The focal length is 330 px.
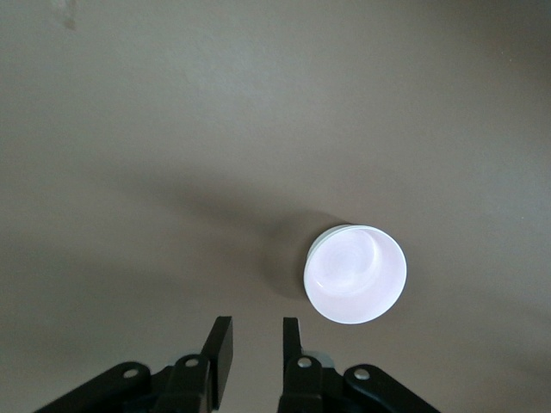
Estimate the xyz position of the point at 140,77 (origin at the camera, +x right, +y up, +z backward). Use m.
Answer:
(-0.147, 0.142, -0.356)

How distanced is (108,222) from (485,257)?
483mm

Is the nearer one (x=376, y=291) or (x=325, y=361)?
(x=376, y=291)

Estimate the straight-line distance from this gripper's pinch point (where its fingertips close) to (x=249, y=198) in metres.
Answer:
0.24

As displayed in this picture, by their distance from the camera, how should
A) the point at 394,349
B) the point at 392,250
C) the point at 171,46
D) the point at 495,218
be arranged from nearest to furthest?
the point at 171,46
the point at 392,250
the point at 495,218
the point at 394,349

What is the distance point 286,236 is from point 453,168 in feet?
0.74

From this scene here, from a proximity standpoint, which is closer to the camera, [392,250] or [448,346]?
[392,250]

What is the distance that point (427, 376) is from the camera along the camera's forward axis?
0.48m

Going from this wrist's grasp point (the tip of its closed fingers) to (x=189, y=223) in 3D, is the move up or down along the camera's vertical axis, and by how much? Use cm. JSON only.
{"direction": "up", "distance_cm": 4.7}

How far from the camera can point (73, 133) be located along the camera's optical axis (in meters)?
0.36

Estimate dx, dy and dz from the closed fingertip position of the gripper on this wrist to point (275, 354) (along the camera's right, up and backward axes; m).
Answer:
(0.006, -0.132, -0.281)

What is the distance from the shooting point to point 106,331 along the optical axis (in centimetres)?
41.3

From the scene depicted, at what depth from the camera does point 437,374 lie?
0.48 metres

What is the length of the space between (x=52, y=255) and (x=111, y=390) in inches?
14.06

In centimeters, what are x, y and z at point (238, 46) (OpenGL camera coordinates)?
(-4.2, 17.8, -35.9)

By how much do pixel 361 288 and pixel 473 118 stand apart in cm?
25.1

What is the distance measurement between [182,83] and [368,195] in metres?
0.25

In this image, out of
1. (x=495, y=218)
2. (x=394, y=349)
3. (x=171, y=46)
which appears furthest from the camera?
(x=394, y=349)

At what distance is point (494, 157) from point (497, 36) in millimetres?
141

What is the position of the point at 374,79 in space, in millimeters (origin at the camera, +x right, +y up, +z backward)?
(111, 150, -382)

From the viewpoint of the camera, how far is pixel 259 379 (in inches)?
17.74

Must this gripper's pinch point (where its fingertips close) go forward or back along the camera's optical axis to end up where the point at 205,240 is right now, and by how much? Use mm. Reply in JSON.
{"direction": "forward", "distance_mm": 237}

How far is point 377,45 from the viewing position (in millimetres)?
374

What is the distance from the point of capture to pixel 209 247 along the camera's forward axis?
404 millimetres

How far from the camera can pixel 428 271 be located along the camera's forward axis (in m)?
0.44

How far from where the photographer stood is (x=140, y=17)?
343 millimetres

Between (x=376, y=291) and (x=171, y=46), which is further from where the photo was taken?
(x=376, y=291)
